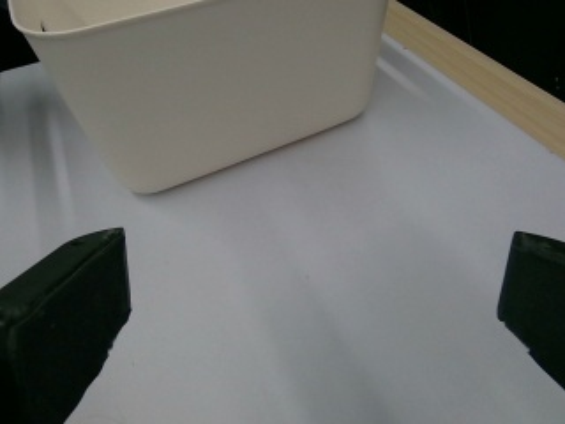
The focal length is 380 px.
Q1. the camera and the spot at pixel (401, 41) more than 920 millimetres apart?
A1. Nope

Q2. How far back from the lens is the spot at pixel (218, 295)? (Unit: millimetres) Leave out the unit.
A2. 262

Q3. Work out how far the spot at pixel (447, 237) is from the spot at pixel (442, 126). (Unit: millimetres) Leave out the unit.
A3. 127

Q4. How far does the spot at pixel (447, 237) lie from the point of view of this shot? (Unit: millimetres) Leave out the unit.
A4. 284

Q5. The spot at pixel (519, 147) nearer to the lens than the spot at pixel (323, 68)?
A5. Nope

